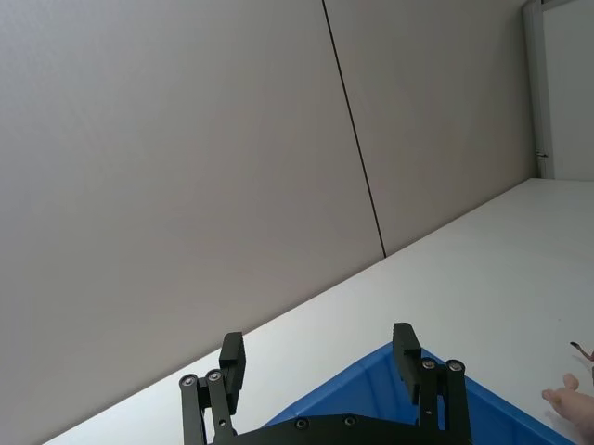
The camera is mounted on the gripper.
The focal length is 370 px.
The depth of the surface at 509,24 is 69.4 cm.
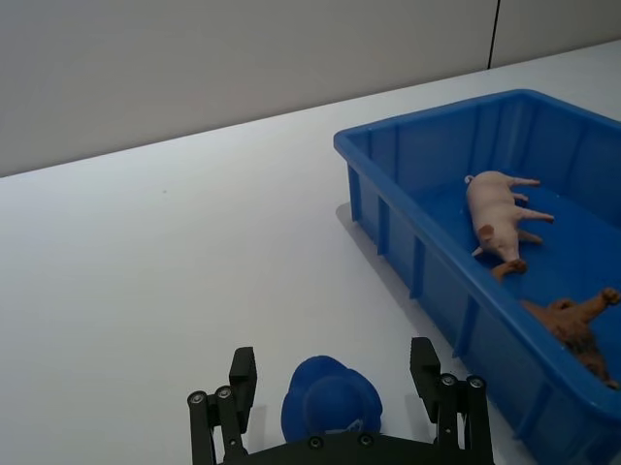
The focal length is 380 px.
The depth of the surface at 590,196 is 27.8 cm.
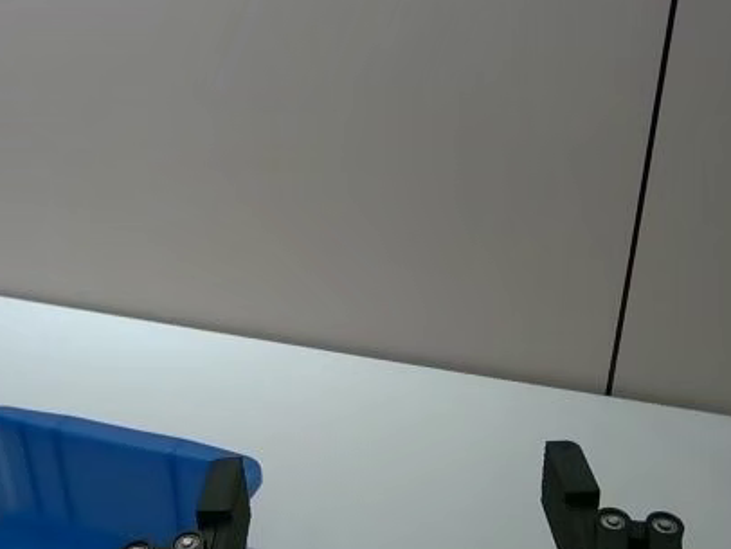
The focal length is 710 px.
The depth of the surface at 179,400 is 55.3 cm.
